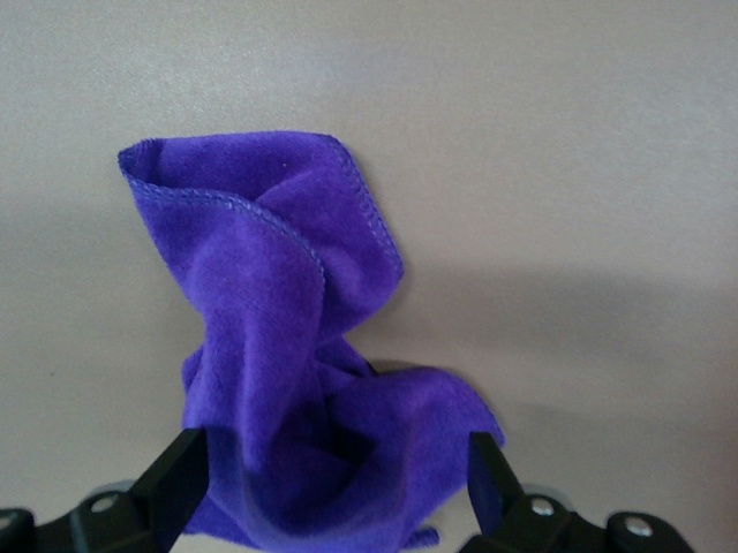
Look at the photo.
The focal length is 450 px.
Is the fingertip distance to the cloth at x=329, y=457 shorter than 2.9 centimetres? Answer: yes
